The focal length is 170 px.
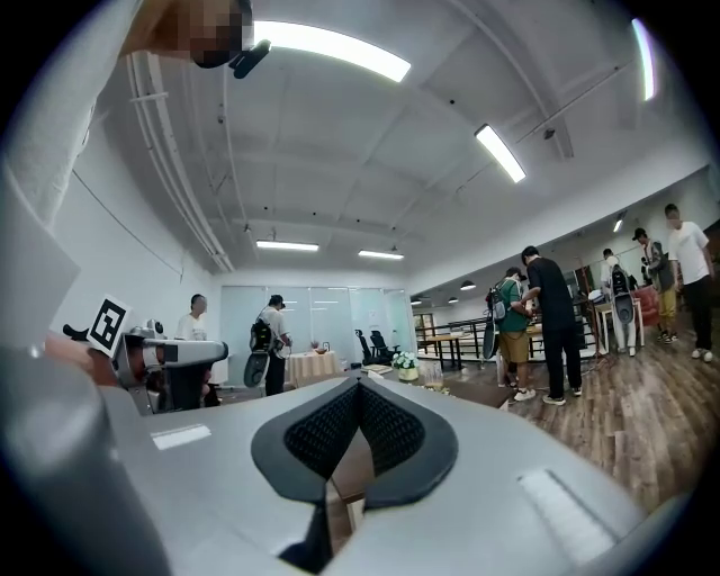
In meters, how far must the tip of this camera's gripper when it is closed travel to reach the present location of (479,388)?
0.891

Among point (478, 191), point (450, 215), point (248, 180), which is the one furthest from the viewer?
point (450, 215)

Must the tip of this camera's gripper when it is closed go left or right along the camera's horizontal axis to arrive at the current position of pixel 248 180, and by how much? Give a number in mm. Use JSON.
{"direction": "left", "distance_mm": 1975}

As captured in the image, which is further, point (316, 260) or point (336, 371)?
point (316, 260)

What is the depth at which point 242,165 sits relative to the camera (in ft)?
6.825

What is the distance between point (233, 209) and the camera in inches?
114.12

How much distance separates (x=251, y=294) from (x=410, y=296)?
462.8 cm

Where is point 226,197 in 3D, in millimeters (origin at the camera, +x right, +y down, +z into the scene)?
(-2571, -1832, 2552)

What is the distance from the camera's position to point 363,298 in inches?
189.93

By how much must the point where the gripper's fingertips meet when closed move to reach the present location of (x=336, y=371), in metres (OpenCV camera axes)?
(-0.430, 1.510, 3.018)

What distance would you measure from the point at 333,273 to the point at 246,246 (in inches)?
95.66

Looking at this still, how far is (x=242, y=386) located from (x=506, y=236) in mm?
6406

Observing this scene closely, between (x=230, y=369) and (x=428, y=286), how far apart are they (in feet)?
18.135

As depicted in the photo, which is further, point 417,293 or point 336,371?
point 417,293

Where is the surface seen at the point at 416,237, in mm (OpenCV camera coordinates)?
(1697, -1592, 4753)

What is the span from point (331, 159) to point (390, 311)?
415.2cm

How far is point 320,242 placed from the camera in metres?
4.392

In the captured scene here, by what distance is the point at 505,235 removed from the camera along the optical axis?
2.762 metres

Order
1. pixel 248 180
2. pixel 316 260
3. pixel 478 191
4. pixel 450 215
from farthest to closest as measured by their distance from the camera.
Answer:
pixel 316 260, pixel 450 215, pixel 478 191, pixel 248 180

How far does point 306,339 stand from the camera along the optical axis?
12.712 ft

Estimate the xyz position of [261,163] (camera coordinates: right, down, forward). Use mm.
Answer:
(-1593, -2091, 2158)

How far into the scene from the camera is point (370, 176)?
2.780 meters

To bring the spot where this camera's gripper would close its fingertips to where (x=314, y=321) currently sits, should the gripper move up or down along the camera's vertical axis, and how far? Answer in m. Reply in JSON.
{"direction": "down", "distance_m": 0.675}

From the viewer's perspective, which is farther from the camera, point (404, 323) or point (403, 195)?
point (404, 323)

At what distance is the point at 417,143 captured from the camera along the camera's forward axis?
212.7 cm

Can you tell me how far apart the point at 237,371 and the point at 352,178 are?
4595mm

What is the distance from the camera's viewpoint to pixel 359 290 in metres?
4.843
